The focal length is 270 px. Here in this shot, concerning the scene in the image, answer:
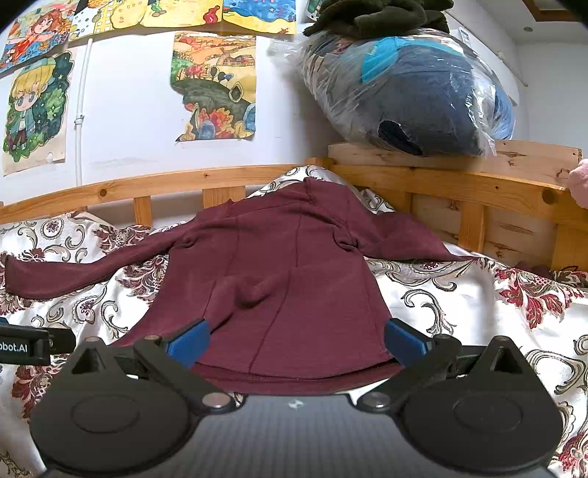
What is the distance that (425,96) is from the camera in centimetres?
35.4

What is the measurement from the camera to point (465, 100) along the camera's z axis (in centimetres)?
30.1

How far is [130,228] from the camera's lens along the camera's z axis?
57.8 centimetres

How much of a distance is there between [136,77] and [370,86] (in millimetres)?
623

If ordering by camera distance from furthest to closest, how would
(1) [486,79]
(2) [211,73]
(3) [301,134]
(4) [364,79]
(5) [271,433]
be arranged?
(3) [301,134], (2) [211,73], (4) [364,79], (1) [486,79], (5) [271,433]

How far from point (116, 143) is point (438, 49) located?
2.639 feet

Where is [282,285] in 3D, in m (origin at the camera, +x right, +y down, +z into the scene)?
(-0.023, 0.041, 0.393)

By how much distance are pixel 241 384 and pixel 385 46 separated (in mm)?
651

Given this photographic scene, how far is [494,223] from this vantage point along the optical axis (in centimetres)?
38.2

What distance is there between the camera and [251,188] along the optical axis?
2.383 feet

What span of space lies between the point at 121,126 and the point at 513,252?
0.944 metres

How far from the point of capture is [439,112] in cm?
33.9

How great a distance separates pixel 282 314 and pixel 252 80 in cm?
70.0

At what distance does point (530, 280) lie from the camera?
8.98 inches

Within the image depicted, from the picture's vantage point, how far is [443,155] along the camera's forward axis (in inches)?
15.59

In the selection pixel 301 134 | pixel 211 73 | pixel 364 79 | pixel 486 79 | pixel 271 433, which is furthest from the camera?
pixel 301 134

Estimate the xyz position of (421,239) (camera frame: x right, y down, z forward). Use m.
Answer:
(0.203, -0.028, 0.418)

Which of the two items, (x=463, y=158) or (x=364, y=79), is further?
(x=364, y=79)

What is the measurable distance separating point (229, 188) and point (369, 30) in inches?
21.24

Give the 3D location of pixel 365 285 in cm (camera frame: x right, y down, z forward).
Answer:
(8.8, 3.8, 34.9)

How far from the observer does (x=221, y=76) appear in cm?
64.4

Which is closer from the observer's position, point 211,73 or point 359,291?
point 359,291

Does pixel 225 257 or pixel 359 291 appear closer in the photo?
pixel 359 291
